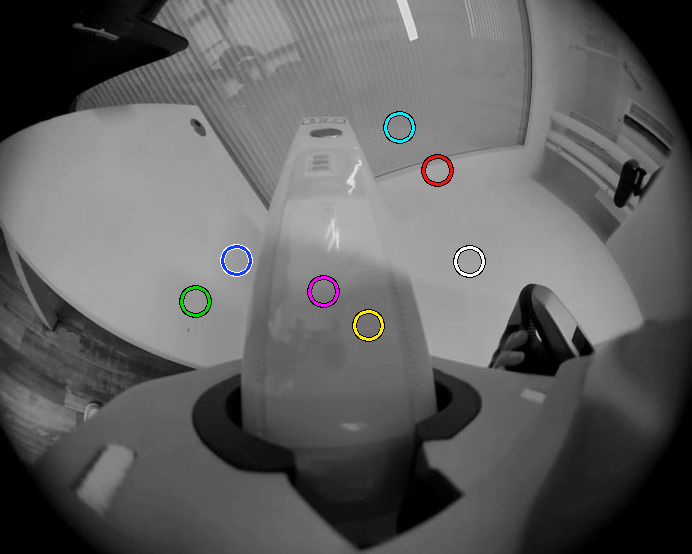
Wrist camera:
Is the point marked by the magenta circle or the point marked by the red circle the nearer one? the point marked by the magenta circle
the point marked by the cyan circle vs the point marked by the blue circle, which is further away the point marked by the cyan circle
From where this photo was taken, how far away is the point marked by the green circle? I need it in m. 0.207 meters
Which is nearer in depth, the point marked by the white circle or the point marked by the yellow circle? the point marked by the yellow circle
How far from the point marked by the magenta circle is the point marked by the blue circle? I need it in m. 0.380 meters
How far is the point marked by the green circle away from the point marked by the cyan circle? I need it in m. 0.833 meters
